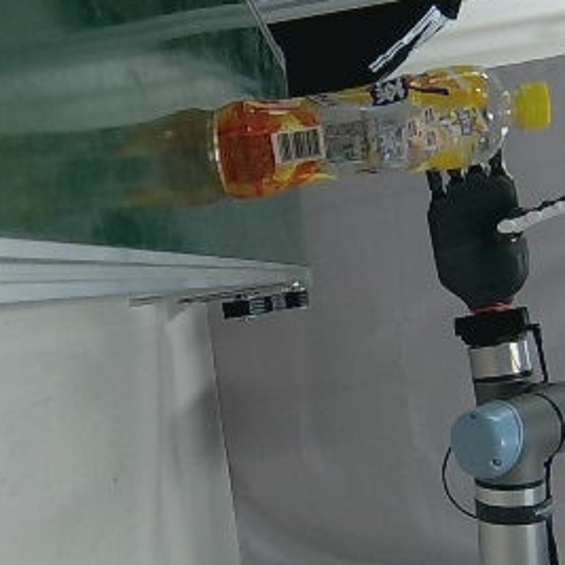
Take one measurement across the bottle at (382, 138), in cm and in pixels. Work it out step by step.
Actual span ≈ 5.9 cm
Edge pixels: (374, 86), (387, 169)
Apparent span = √((387 - 374)² + (169 - 86)²) = 84 px
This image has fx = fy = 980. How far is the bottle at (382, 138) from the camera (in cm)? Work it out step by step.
Depth = focal length × actual span / apparent span = 980 × 5.9 / 84 = 68.8 cm
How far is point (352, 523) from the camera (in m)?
1.577
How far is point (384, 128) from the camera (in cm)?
69.0
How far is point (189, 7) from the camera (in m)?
0.619
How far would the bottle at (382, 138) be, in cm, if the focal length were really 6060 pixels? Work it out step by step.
Depth = focal length × actual span / apparent span = 6060 × 5.9 / 84 = 425.6 cm
